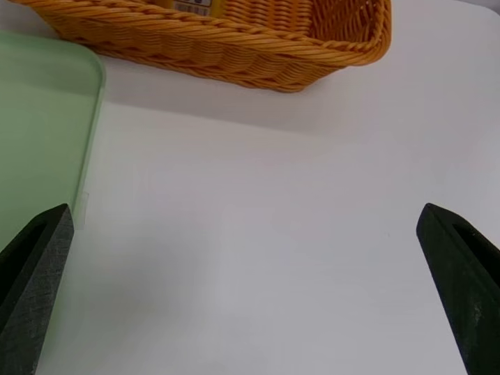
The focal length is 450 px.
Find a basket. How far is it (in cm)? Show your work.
Location: (258, 55)
Opposite edges: (61, 38), (389, 38)
Size in the image = 389 - 61 = 328 px
Real size: about 25.9 cm
Depth = focal length * real size / size in the image = 450 * 25.9 / 328 = 35.5 cm
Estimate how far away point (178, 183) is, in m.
0.362
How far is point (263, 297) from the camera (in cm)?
34.0
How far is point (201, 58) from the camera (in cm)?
36.8
